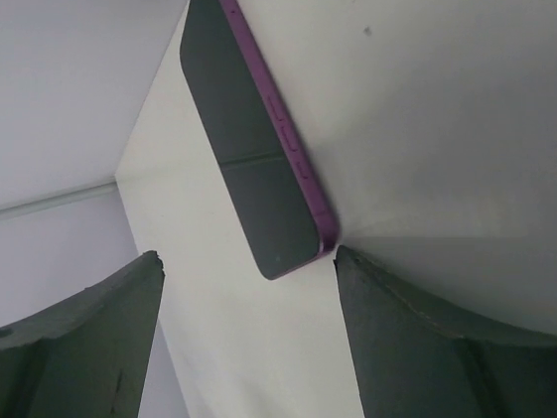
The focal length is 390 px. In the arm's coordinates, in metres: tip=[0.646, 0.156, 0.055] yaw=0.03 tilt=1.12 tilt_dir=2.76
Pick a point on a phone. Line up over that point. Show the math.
Phone: pixel (288, 220)
Spot straight below the gripper: (307, 235)
Error right in the picture ≈ -0.015 m
Error up in the picture ≈ -0.002 m
Picture right, in the arm's axes = (cos(yaw), sin(yaw)) = (cos(0.03), sin(0.03)) = (1.000, 0.030)
Picture up, in the arm's axes = (-sin(yaw), cos(yaw)) = (-0.030, 1.000)
Move = error right × picture right + error up × picture up = -0.015 × (1.000, 0.030) + (-0.002) × (-0.030, 1.000) = (-0.015, -0.002) m
Target = tip + move = (0.646, 0.156) + (-0.015, -0.002) = (0.631, 0.154) m
Length of the move = √((-0.015)² + (-0.002)²) = 0.015 m
Lined up to begin with (within 0.02 m)? 0.015 < 0.02, so yes
